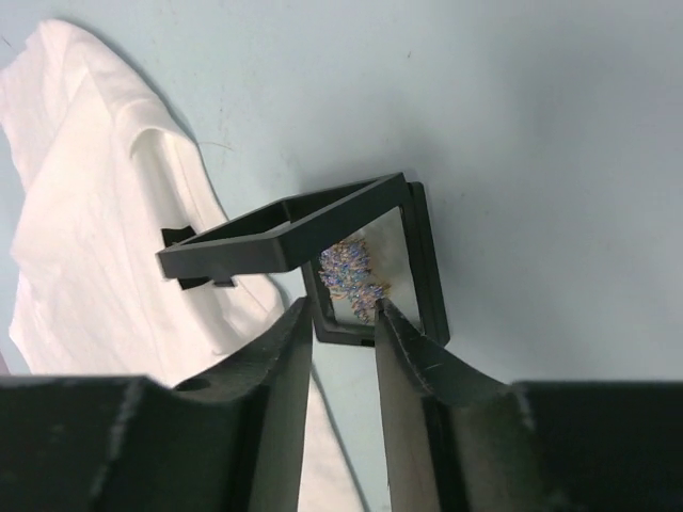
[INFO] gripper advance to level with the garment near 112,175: 0.17 m
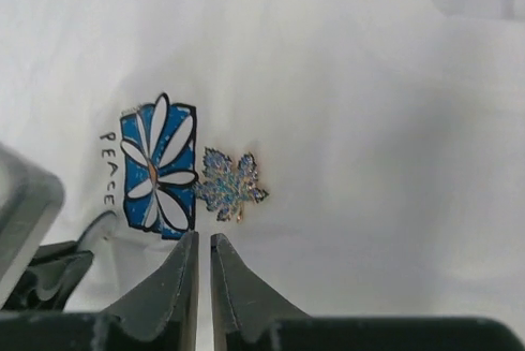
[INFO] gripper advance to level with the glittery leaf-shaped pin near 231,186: 0.06 m
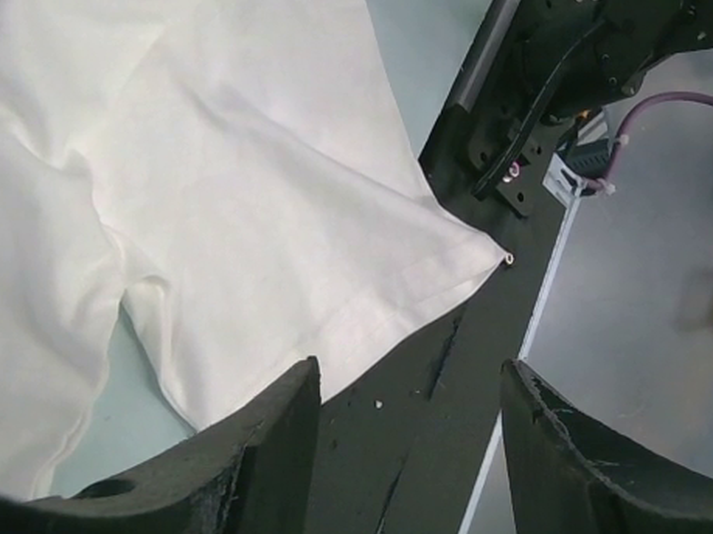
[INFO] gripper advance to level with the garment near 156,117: 0.14 m
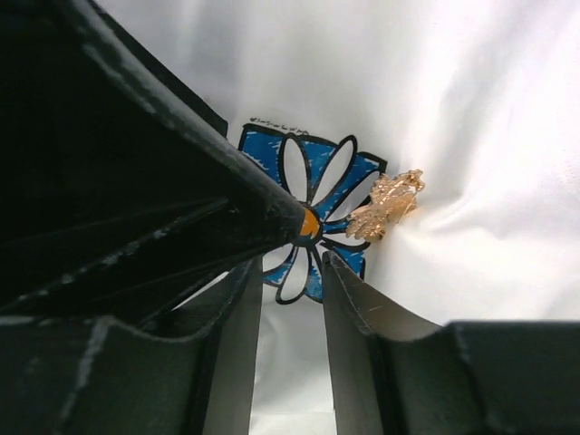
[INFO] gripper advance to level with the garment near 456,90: 0.07 m
